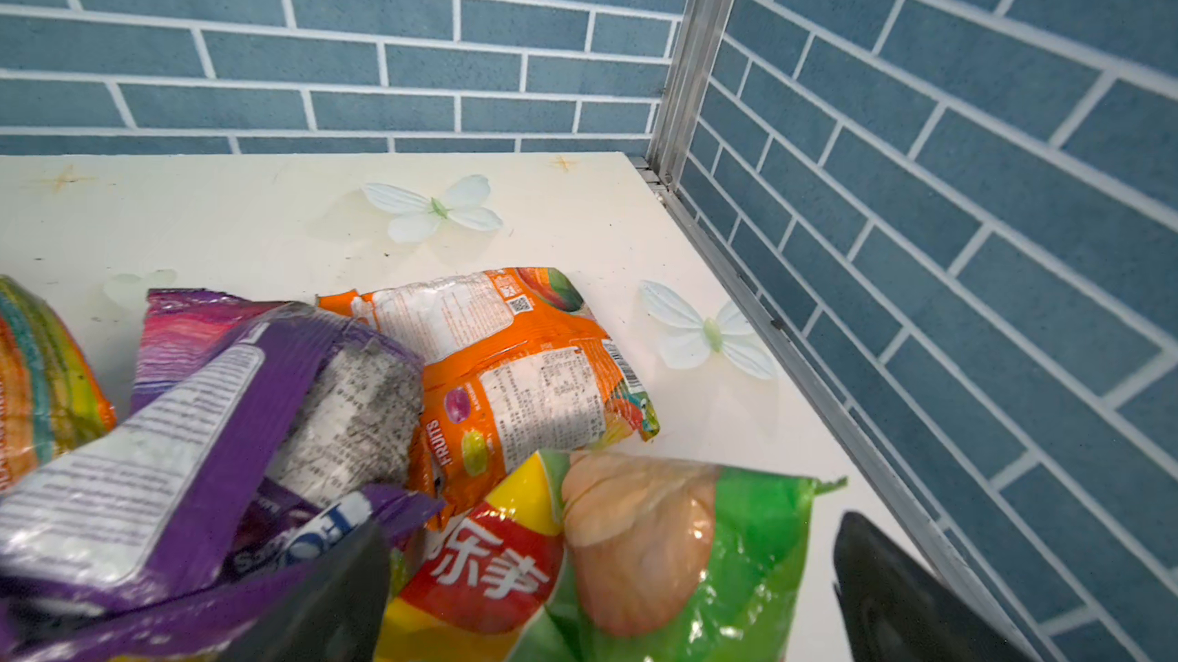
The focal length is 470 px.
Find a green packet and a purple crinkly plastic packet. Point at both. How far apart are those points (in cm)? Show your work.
Green packet: at (617, 561), depth ≈ 10.9 cm
Purple crinkly plastic packet: at (112, 532), depth ≈ 10.5 cm
Difference in the image plane ≈ 11.5 cm
Depth difference = 10.9 − 10.5 = 0.4 cm
Straight-line distance = √(difference in the image plane² + depth difference²) = √(11.5² + 0.4²) = 11.5 cm
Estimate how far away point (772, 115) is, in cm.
42.0
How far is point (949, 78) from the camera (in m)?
0.281
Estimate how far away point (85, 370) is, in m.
0.179
